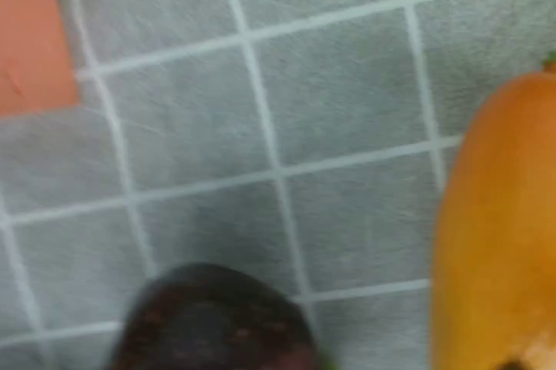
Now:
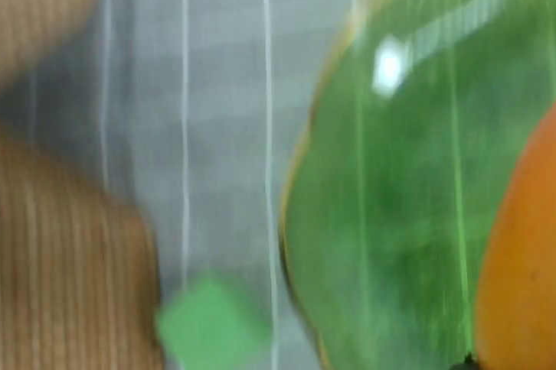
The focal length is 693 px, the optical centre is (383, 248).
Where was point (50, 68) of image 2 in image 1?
out of view
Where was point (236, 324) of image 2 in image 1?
out of view
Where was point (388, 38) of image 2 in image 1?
out of view
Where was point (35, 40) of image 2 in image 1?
out of view
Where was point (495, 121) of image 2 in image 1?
out of view
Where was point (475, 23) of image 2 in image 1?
out of view
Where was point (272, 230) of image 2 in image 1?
out of view
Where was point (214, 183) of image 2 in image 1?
out of view
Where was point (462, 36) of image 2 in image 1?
out of view
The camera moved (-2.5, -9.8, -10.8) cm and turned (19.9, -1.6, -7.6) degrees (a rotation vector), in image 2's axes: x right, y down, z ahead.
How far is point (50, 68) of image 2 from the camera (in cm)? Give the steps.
Match in image 1: out of view, so can't triangulate
Estimated depth: about 39.8 cm
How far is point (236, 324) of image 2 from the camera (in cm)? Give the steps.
Match in image 1: out of view, so can't triangulate
Estimated depth: about 31.2 cm
